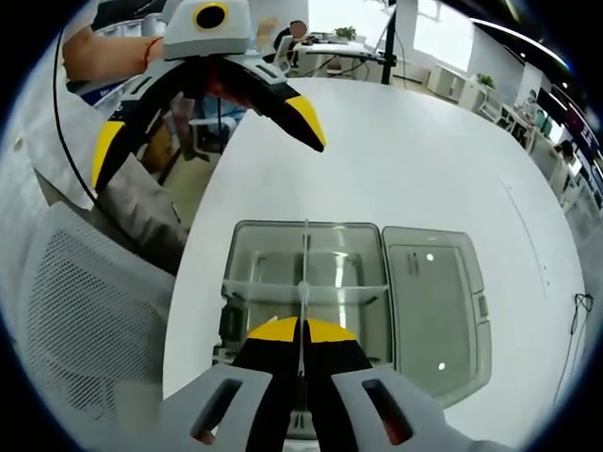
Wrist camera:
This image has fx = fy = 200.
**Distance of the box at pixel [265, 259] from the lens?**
18.5 cm

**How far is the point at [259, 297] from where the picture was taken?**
15.0 cm

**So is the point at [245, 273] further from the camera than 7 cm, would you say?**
yes

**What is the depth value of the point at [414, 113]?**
37.9 cm

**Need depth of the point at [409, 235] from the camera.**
15.8 cm

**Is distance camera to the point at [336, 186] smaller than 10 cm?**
no

